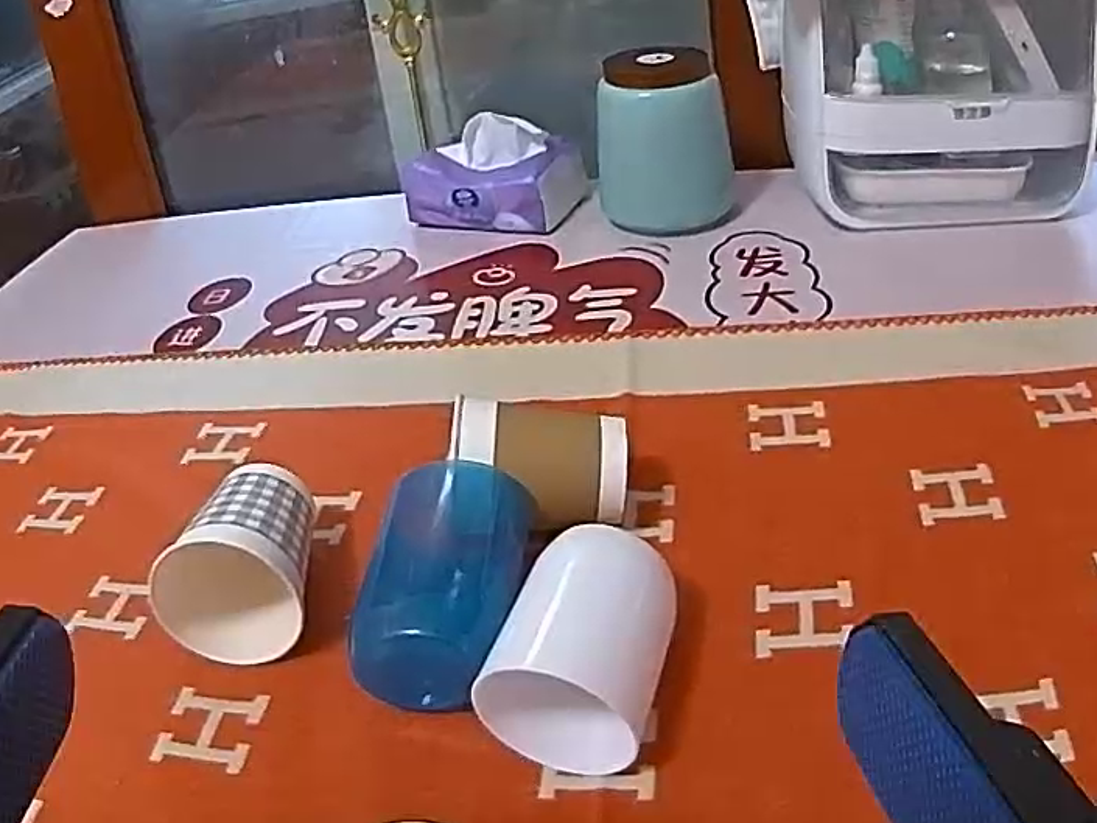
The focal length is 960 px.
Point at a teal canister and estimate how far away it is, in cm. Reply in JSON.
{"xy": [660, 105], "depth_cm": 71.8}
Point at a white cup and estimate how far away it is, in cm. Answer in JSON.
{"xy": [565, 688], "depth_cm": 33.6}
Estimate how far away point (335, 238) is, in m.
0.876
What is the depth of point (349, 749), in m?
0.387
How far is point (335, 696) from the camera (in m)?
0.416
